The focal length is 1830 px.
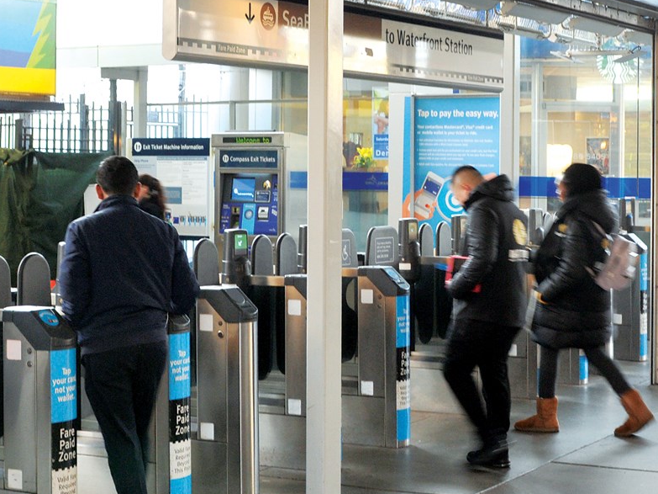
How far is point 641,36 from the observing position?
13817 millimetres

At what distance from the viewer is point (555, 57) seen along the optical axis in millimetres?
20255

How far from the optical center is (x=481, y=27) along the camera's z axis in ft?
40.6

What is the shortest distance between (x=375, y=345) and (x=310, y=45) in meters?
3.62

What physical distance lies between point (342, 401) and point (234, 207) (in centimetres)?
675

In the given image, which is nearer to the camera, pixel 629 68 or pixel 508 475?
pixel 508 475

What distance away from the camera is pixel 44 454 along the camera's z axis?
23.6 feet

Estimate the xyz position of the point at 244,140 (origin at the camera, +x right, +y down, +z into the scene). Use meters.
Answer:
(-0.79, -1.00, 17.16)

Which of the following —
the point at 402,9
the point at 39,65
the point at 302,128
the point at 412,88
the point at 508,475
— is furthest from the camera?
the point at 302,128

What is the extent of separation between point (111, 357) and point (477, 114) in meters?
11.4

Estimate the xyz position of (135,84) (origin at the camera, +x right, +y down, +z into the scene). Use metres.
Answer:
(-2.61, -2.19, 24.82)

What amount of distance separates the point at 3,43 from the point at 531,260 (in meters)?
5.87

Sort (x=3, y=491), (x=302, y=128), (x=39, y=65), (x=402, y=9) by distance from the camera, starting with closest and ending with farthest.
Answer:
(x=3, y=491)
(x=402, y=9)
(x=39, y=65)
(x=302, y=128)

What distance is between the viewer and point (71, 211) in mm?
18134

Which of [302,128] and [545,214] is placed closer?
[545,214]

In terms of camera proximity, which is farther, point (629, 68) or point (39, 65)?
point (629, 68)

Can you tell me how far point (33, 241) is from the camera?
17.5 metres

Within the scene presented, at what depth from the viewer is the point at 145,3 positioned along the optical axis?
24.6 meters

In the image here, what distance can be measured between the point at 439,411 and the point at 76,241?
5.85 metres

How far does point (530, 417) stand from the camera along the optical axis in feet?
37.3

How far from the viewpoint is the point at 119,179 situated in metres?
7.40

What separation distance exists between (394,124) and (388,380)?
26.9 ft

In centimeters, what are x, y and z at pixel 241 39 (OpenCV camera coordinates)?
(-45, -107, 946)
